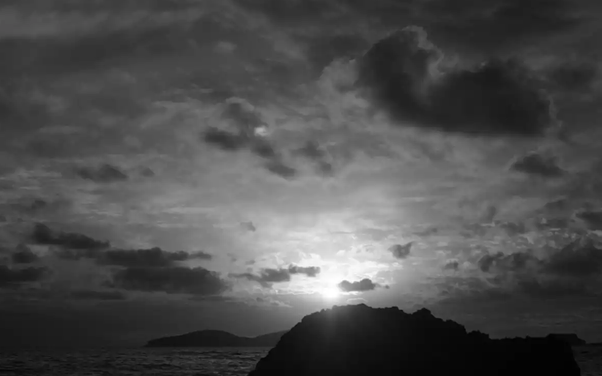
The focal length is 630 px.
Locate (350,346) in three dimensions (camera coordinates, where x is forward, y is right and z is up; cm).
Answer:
(3832, 304, -984)

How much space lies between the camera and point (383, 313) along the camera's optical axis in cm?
4058

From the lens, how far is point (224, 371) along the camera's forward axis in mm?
74905

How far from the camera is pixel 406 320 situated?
3967 cm

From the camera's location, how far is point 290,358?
130ft

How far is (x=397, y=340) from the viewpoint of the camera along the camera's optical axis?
126ft

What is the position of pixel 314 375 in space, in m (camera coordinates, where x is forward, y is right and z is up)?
(37.79, 0.83, -11.48)

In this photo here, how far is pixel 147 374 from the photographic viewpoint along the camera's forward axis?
67.7 m

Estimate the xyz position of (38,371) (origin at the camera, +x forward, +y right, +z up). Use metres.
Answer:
(71.13, -30.15, -21.24)

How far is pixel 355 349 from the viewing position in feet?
125

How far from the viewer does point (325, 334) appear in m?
39.4

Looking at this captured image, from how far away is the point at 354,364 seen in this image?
37611 millimetres

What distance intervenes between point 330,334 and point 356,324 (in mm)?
1791
